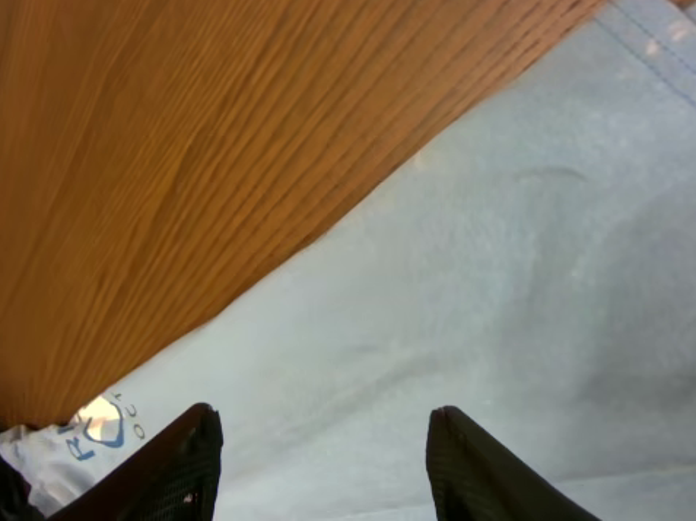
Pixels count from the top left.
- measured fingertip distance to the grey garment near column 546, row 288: 130 mm.
